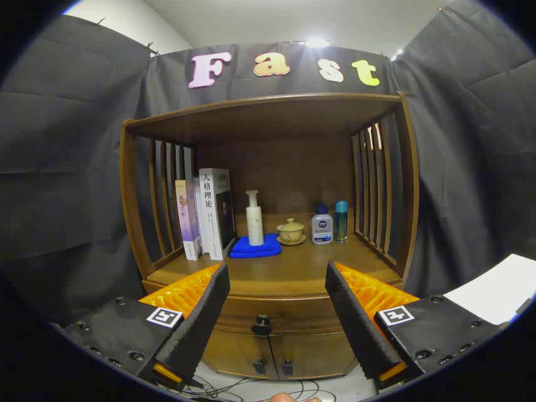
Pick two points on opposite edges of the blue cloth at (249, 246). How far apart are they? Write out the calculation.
Actual span ≈ 12.7 cm
Opposite edges: (232, 249), (280, 243)
Apparent span = √((280 − 232)² + (249 − 243)²) = 48 px
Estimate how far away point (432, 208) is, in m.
0.849
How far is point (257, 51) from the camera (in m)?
1.190
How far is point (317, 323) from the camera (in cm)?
29.6
